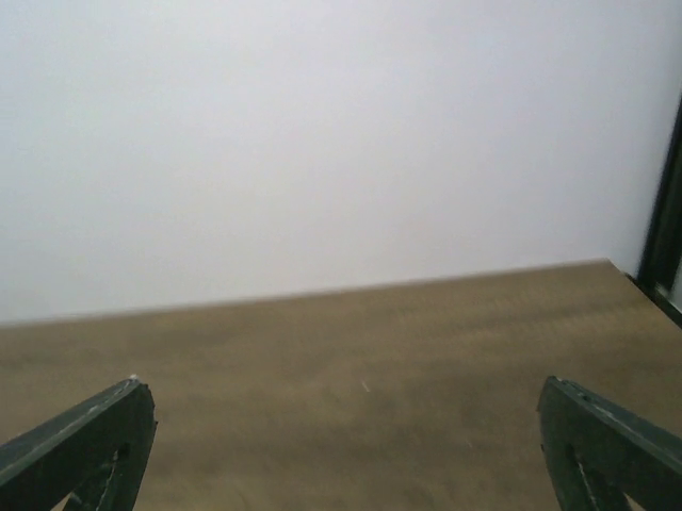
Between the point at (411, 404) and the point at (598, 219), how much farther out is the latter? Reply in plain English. Something like 11.5 cm.
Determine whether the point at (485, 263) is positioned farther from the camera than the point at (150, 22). yes
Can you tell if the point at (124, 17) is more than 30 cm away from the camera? yes
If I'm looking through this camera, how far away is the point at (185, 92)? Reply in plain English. It's 41.9 cm away.
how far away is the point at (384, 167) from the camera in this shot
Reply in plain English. Maybe 45.6 cm.
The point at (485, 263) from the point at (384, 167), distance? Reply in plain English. About 17.9 cm.
